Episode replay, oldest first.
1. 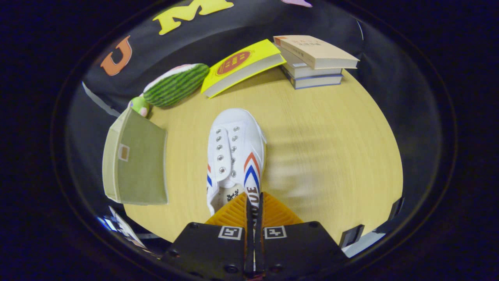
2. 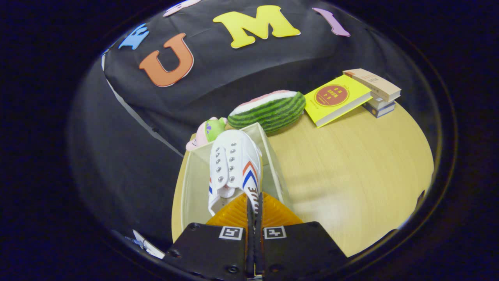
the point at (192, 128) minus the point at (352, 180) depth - 0.520 meters
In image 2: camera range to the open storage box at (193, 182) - 0.248 meters
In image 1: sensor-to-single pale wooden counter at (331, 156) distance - 0.218 meters
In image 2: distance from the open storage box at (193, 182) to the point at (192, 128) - 0.602 meters
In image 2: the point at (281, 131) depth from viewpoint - 0.443 meters
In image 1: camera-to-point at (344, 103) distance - 0.259 meters
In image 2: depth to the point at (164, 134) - 0.769 meters
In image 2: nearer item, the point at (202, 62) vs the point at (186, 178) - the point at (186, 178)
